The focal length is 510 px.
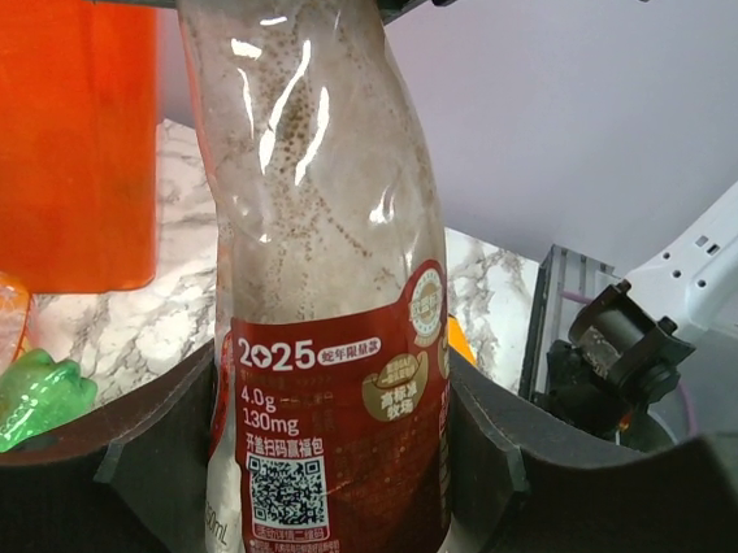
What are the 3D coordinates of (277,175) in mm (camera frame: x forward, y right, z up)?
(90, -16, 18)

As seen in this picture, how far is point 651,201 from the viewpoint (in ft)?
2.252

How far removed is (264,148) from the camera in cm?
9.0

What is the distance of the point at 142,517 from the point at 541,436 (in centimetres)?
6.3

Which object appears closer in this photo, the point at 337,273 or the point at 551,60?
the point at 337,273

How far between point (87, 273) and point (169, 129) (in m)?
0.391

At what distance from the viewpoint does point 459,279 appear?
0.656m

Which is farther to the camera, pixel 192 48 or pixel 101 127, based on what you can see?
pixel 101 127

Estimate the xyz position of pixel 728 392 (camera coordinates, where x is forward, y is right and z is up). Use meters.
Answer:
(0.602, 0.423, -0.137)

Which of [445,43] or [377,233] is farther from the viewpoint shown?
[445,43]

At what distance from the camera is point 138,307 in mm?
494

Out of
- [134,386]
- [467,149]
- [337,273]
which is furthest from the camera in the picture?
[467,149]

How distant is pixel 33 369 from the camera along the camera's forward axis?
343mm

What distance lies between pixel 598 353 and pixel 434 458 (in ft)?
1.215

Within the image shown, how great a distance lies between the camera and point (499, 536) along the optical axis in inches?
2.86

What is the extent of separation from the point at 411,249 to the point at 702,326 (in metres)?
0.394

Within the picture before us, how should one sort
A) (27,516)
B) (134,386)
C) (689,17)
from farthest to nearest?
(689,17), (134,386), (27,516)

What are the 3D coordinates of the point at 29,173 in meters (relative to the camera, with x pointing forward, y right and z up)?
(0.396, -0.271, 0.082)

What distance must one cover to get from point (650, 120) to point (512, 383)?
0.376m

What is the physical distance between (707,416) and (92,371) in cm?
62.8

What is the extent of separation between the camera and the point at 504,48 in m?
0.636

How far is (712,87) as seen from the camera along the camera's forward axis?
1.963 feet

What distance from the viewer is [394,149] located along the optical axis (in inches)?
3.83
